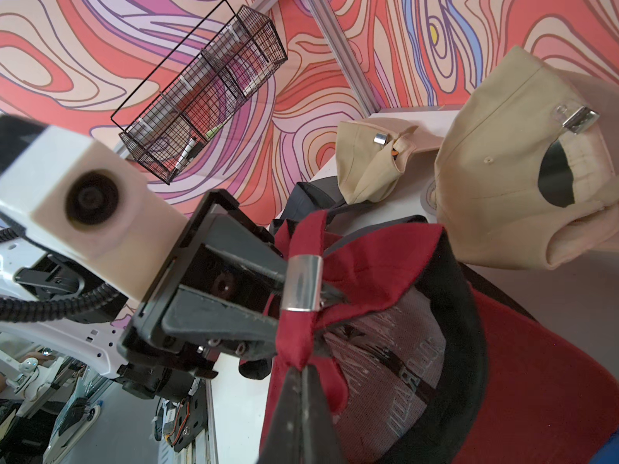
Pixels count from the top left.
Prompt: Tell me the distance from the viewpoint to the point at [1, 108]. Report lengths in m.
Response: About 0.499 metres.

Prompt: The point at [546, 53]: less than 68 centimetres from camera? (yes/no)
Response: Yes.

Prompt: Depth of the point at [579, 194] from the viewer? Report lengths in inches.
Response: About 9.8 inches.

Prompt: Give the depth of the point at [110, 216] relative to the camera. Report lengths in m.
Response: About 0.110 metres.

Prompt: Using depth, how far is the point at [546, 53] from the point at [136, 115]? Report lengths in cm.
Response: About 77.4 centimetres.

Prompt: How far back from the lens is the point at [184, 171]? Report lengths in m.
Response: About 0.677 metres.

